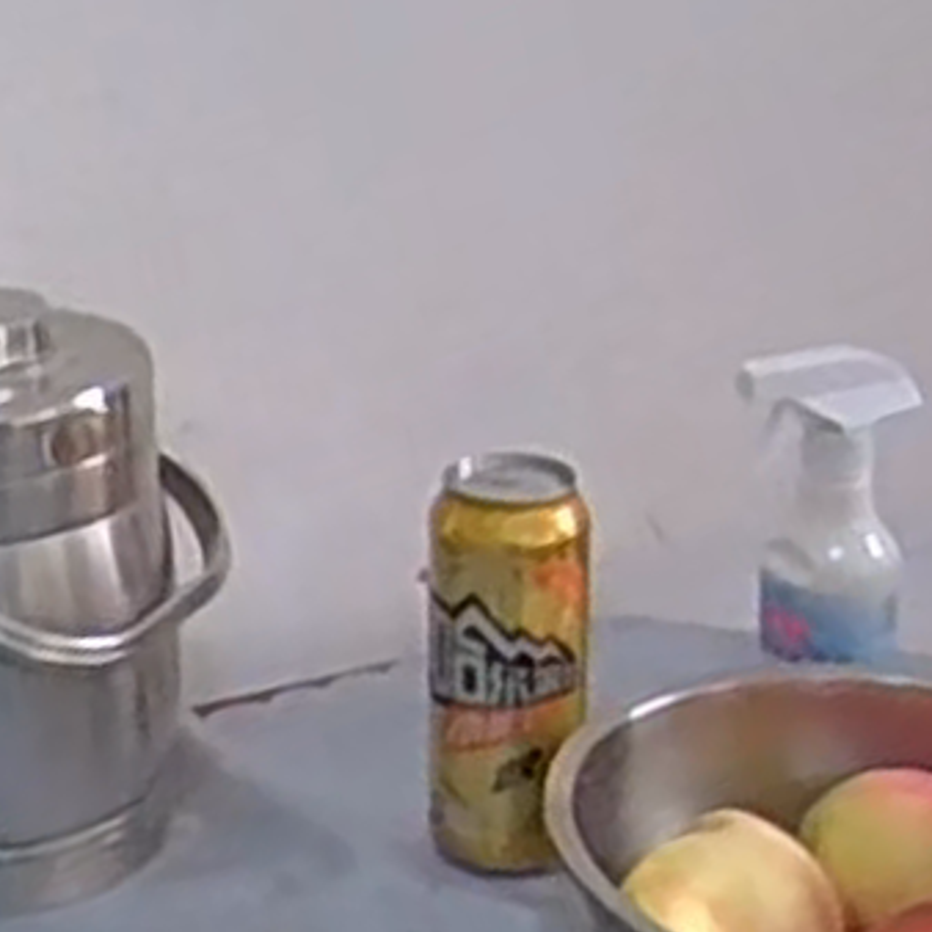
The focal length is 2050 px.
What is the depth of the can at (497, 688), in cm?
85.3
